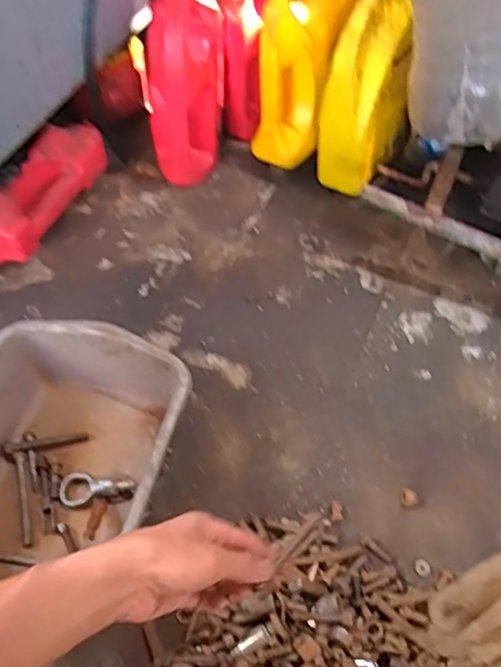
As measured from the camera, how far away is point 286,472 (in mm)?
827

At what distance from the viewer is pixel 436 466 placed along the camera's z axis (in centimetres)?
83.9

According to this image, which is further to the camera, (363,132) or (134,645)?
(363,132)

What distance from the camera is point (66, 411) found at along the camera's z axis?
853 millimetres

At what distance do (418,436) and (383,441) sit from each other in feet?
0.168

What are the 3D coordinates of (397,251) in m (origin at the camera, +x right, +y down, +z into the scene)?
(0.250, -0.138, 1.055)

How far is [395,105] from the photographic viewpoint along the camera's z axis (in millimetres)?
1062

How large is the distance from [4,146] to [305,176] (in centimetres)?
51.4

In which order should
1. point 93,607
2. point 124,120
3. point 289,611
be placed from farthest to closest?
point 124,120 → point 289,611 → point 93,607

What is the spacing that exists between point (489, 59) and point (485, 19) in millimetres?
47

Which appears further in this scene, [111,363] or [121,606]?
[111,363]

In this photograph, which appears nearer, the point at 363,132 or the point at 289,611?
the point at 289,611

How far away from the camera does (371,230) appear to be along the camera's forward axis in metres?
1.087

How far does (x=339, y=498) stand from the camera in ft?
2.647

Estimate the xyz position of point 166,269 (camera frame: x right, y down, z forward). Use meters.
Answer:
(-0.141, -0.107, 1.044)

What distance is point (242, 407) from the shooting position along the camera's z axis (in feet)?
2.903

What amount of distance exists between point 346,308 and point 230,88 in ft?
1.488

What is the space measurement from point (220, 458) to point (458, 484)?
1.076 feet

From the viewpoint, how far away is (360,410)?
2.898ft

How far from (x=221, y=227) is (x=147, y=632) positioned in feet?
2.154

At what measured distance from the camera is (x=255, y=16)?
3.330 ft

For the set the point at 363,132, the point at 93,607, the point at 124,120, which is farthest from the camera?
the point at 124,120

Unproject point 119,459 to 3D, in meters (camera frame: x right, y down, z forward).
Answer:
(-0.177, 0.171, 0.823)
